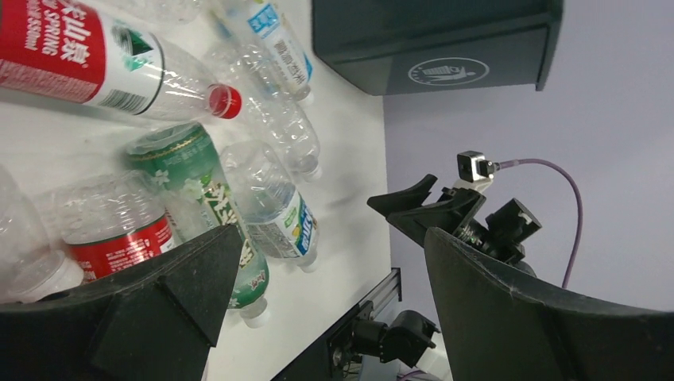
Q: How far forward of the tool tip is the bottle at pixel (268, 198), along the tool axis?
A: 147 millimeters
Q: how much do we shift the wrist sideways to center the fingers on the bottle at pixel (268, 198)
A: left: 76 millimeters
